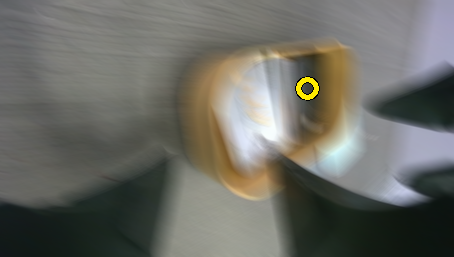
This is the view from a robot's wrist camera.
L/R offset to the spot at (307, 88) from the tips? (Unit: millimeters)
Right 84 millimetres

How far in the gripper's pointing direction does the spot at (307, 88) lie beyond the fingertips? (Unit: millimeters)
100 millimetres

